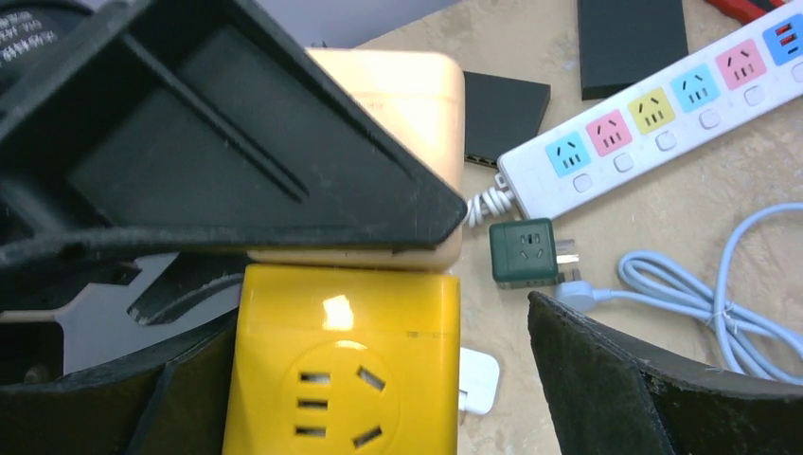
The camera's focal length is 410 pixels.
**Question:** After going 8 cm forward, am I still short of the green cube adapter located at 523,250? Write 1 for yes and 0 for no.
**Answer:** 1

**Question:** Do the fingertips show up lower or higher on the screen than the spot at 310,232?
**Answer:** In the picture, the fingertips appear lower than the spot at 310,232.

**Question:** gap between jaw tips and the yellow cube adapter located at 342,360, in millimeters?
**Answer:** Around 50 mm, I'd say.

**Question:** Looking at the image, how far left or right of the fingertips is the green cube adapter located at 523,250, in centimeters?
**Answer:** From here, 10.5 cm to the right.

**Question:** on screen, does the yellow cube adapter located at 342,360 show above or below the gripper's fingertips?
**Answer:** In the photo, the yellow cube adapter located at 342,360 is below the gripper's fingertips.

